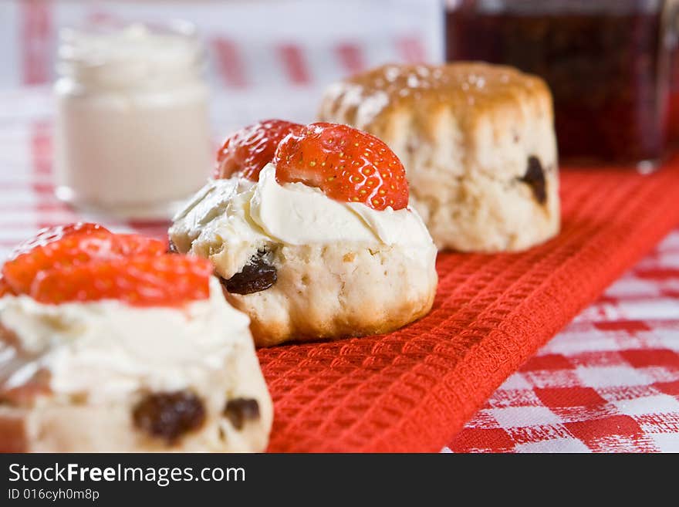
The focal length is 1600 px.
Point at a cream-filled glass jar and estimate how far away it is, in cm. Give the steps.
Pixel: (131, 119)
Edge pixels: (128, 217), (133, 25)
Span in the image = √((133 − 128)² + (217 − 25)²) = 192 px
Real span ≈ 6.4 cm
Depth = focal length × real span / span in the image = 1600 × 6.4 / 192 = 53.3 cm
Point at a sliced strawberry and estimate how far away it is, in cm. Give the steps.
Pixel: (128, 282)
Edge pixels: (32, 286), (211, 274)
Span in the image = √((211 − 32)² + (286 − 274)²) = 179 px
Real span ≈ 3.6 cm
Depth = focal length × real span / span in the image = 1600 × 3.6 / 179 = 32.2 cm
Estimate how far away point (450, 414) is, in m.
0.342
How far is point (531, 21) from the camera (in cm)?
54.9
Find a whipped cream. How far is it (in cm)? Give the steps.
Pixel: (285, 221)
Edge pixels: (174, 219), (424, 226)
Span in the image = √((424 − 174)² + (226 − 219)²) = 250 px
Real span ≈ 5.9 cm
Depth = focal length × real span / span in the image = 1600 × 5.9 / 250 = 37.8 cm
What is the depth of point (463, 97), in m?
0.451
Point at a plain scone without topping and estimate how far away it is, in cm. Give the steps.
Pixel: (464, 148)
Edge pixels: (360, 74), (559, 222)
Span in the image = √((559 − 360)² + (222 − 74)²) = 248 px
Real span ≈ 7.0 cm
Depth = focal length × real span / span in the image = 1600 × 7.0 / 248 = 45.2 cm
